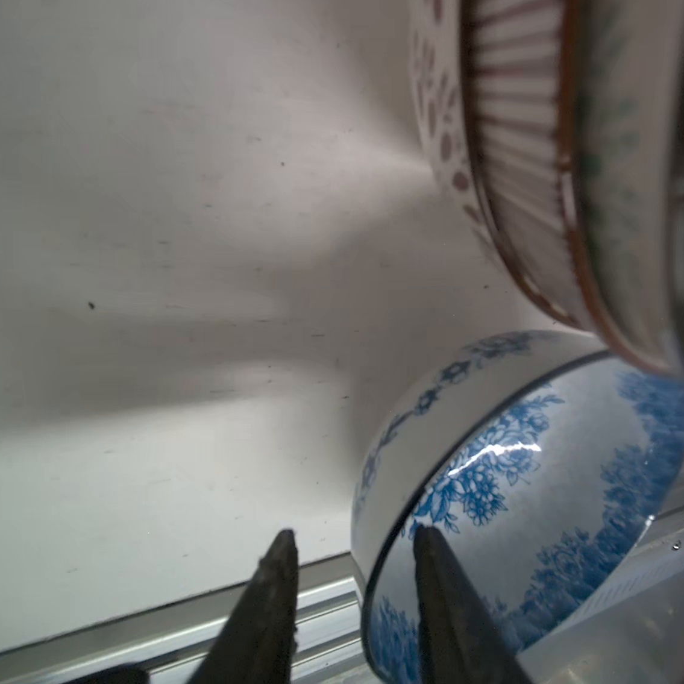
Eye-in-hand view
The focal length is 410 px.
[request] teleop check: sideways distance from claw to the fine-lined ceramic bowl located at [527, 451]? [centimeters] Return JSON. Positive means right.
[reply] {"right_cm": 6.2}
